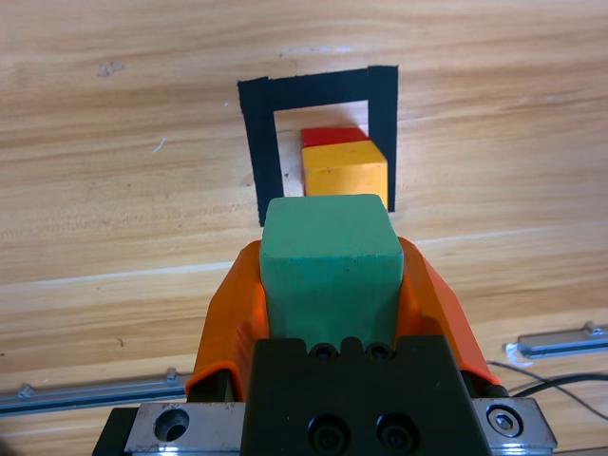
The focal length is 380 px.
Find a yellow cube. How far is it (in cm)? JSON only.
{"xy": [346, 168], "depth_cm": 18.2}
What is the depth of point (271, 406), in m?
0.067
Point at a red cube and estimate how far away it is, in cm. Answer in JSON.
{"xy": [332, 136], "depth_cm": 23.4}
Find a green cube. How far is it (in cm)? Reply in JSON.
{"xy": [329, 262], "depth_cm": 10.5}
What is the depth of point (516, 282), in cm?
31.8
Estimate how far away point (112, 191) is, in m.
0.263
